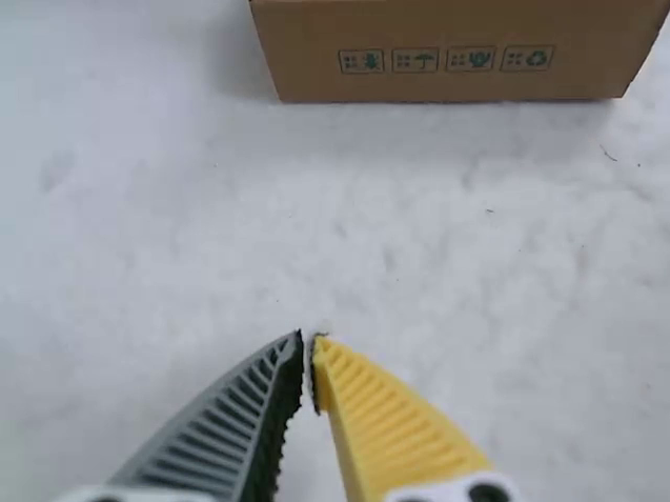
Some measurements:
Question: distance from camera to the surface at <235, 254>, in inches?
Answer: 8.3 in

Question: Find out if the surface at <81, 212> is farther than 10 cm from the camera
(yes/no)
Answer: yes

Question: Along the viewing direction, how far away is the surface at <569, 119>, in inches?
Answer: 8.7 in

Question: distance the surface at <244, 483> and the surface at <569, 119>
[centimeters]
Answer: 21.3 cm

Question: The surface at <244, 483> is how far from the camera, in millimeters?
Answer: 80 mm

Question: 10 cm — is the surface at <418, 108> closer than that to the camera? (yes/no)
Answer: no

